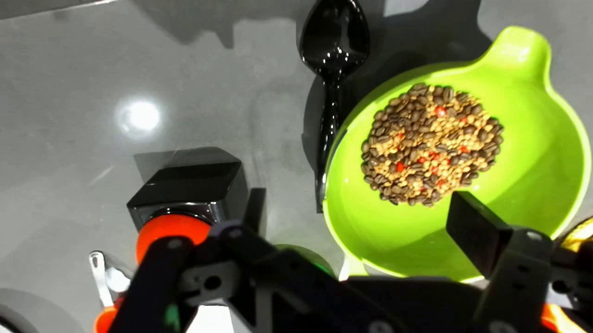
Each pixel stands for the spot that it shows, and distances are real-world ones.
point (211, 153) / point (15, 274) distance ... 376 mm
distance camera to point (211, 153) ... 360 mm
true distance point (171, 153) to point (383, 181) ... 224 mm
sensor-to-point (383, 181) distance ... 337 mm
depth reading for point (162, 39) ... 306 mm
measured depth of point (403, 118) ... 307 mm
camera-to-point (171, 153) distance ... 364 mm
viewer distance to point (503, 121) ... 291 mm
